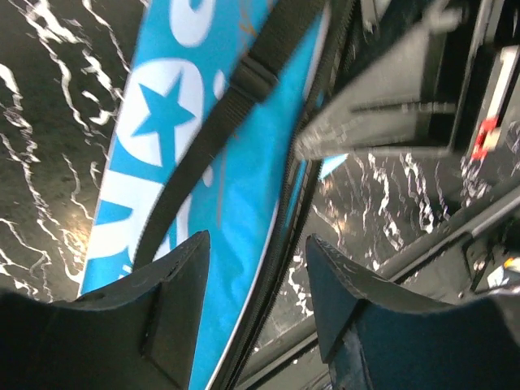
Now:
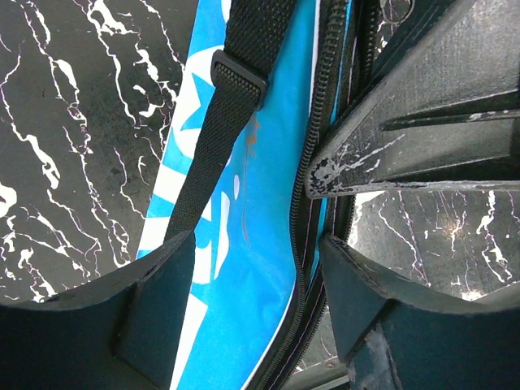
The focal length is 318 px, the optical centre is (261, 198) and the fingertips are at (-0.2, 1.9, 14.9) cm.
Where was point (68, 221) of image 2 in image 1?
[9, 236]
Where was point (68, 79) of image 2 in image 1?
[5, 82]
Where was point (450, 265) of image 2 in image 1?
[363, 241]
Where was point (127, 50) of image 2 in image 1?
[77, 59]
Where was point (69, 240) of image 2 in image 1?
[10, 257]
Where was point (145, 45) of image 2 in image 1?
[95, 54]
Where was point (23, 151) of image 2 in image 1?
out of view
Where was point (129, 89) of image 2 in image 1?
[79, 96]
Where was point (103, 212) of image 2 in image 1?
[52, 222]
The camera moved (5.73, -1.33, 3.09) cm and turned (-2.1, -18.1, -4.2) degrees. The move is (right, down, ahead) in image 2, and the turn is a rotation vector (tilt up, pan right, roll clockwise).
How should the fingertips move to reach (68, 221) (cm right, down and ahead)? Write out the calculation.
Same point in image 1: (9, 236)
Lens distortion: small
Corrected for the turn = (9, 236) rotated by (2.1, 18.1, 4.2) degrees = (142, 207)
Parallax in x = 142 - 68 = 74 px
Pixels from centre = 142 - 261 = -119 px
Depth = (focal length * move right - pixels from centre * move ahead) / parallax = (318 * 5.73 - (-119) * 3.09) / 74 = (1822.14 - (-367.71)) / 74 = 2189.85 / 74 = 29.6 cm
Right of the camera = (x - centre x) * depth / focal length = (68 - 261) * 29.6 / 318 = -18.0 cm
Down from the camera = (y - centre y) * depth / focal length = (221 - 198) * 29.6 / 318 = 2.1 cm
Offset = (right, down, depth) - fingertips = (-18.0, 2.1, 29.6) - (-0.2, 1.9, 14.9) = (-17.8, 0.2, 14.7) cm
Would the fingertips close on that exact spot? no
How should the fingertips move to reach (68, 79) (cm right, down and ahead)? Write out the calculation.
Same point in image 1: (5, 82)
Lens distortion: small
Corrected for the turn = (5, 82) rotated by (2.1, 18.1, 4.2) degrees = (146, 77)
Parallax in x = 146 - 68 = 78 px
Pixels from centre = 146 - 261 = -115 px
Depth = (focal length * move right - pixels from centre * move ahead) / parallax = (318 * 5.73 - (-115) * 3.09) / 78 = (1822.14 - (-355.35)) / 78 = 2177.49 / 78 = 27.9 cm
Right of the camera ≈ -17.1 cm
Down from the camera ≈ -10.6 cm
Offset = (right, down, depth) - fingertips = (-17.1, -10.6, 27.9) - (-0.2, 1.9, 14.9) = (-16.9, -12.5, 13.0) cm
Would the fingertips close on that exact spot? no
